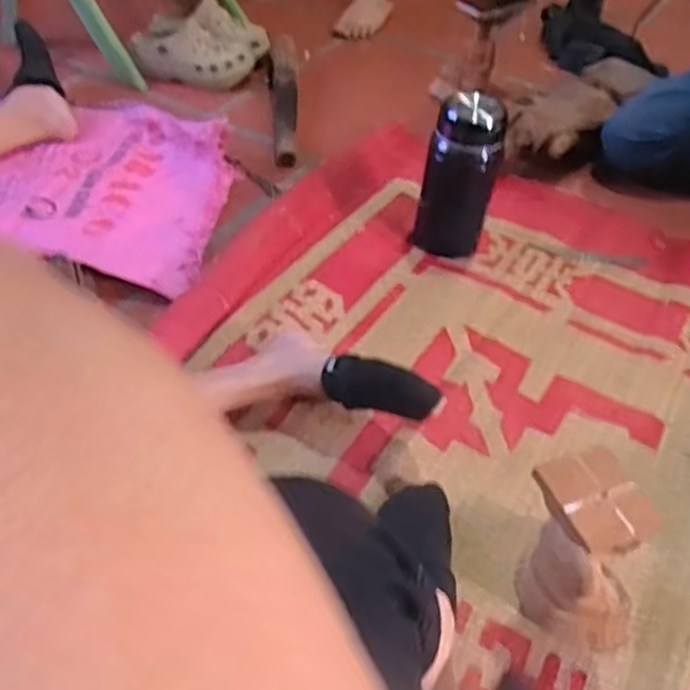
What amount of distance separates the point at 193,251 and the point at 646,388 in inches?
24.16

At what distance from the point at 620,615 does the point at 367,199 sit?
685 mm

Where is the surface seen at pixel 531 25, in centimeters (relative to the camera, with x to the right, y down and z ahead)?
(41.1, -70.1, 151.5)

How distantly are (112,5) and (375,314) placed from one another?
109.8 centimetres

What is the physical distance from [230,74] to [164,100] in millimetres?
128

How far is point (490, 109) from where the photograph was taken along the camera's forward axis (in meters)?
0.874

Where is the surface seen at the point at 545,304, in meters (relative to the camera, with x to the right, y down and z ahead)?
(0.269, -0.054, 0.927)

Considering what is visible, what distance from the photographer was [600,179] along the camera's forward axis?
3.718 feet

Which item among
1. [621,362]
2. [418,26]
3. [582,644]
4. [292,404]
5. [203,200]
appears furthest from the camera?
[418,26]

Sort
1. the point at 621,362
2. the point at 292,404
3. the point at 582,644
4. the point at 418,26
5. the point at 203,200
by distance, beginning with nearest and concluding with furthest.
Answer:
the point at 582,644
the point at 292,404
the point at 621,362
the point at 203,200
the point at 418,26

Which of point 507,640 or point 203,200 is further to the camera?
point 203,200

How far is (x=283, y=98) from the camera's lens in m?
1.184

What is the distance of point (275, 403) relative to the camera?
77.7cm

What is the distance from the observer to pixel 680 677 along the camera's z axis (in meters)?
0.601

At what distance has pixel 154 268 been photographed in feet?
2.980

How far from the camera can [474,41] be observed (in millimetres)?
1220

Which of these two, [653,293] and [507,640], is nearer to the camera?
[507,640]

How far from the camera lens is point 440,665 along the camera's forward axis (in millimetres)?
553

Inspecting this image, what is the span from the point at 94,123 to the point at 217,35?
0.291 meters

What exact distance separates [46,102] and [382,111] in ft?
1.799

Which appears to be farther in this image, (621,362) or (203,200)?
(203,200)

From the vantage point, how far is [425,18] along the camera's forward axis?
156.4cm

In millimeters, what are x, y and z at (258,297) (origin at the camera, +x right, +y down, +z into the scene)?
(-112, -61, 896)
